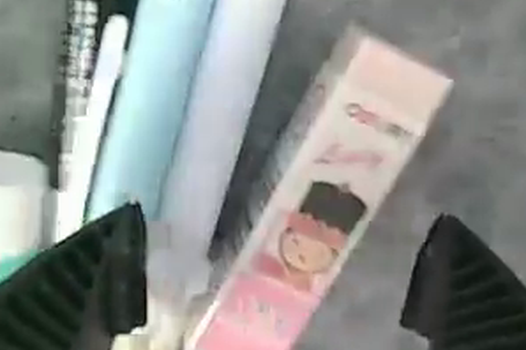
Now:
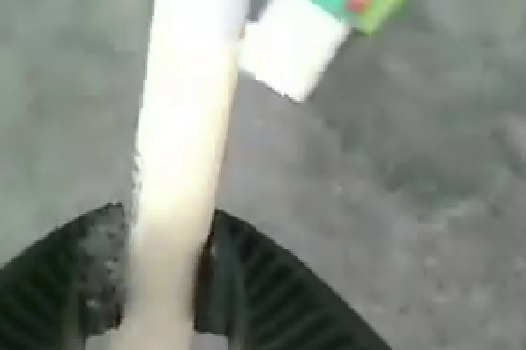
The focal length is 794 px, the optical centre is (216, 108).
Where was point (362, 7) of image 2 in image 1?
out of view
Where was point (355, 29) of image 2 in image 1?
out of view
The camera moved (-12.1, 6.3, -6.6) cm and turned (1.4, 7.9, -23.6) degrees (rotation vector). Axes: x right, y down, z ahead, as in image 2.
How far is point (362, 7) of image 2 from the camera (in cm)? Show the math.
In image 1: out of view, so can't triangulate
Estimated depth ≈ 19.6 cm
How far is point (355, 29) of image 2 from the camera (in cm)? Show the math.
In image 1: out of view, so can't triangulate
Estimated depth ≈ 20.5 cm
